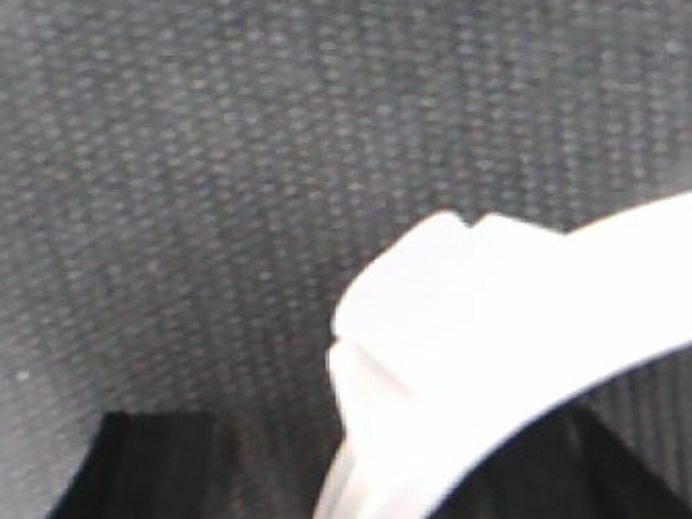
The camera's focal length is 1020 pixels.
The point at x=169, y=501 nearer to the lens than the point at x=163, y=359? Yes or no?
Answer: yes
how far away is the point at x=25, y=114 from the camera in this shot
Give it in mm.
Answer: 115 mm
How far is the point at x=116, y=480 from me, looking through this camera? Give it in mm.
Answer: 98 mm
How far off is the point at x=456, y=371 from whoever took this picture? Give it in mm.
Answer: 92 mm
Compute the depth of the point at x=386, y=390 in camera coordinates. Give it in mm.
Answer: 98 mm
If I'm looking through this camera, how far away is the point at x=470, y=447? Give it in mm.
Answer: 91 mm
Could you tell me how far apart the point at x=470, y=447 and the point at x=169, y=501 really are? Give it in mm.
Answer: 28 mm
